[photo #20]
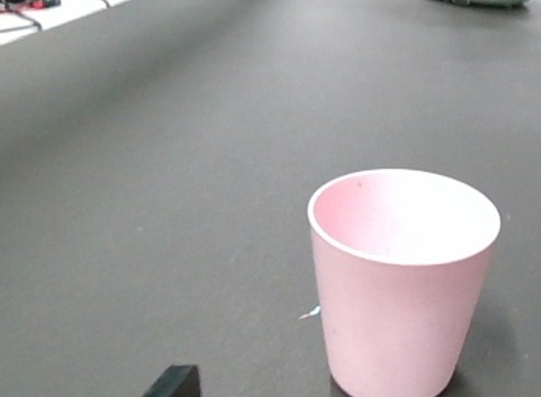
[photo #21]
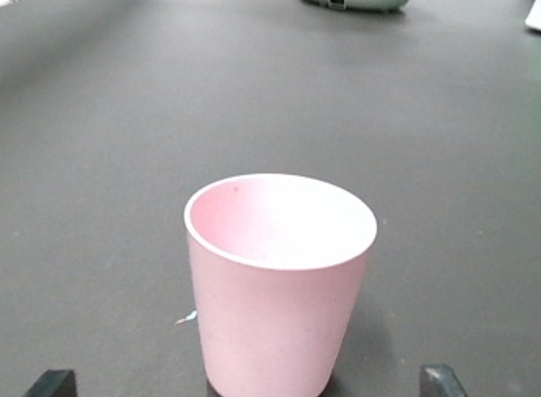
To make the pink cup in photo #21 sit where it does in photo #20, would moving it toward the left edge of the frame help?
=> no
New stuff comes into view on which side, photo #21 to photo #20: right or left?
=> left
